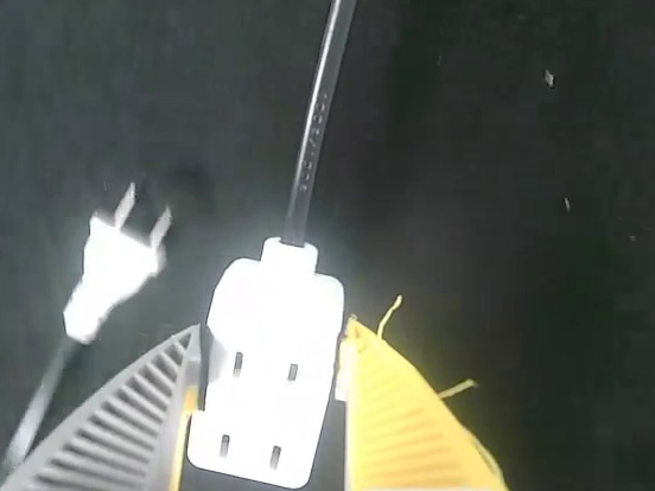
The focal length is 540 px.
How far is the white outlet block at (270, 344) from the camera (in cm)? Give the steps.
Physical span ≈ 6.0 cm
Endpoints: (249, 478), (287, 245)
Apparent span = sqrt((287 - 249)^2 + (478 - 245)^2) = 236 px
Distance from the camera = focal length * physical span / apparent span = 540 * 6.0 / 236 = 13.7 cm
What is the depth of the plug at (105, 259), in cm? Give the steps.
Physical span ≈ 2.3 cm
Endpoints: (87, 241), (137, 290)
Apparent span = sqrt((137 - 87)^2 + (290 - 241)^2) = 70 px
Distance from the camera = focal length * physical span / apparent span = 540 * 2.3 / 70 = 17.7 cm
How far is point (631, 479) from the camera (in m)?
0.214
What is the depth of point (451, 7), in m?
0.156
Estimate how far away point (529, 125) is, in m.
0.167
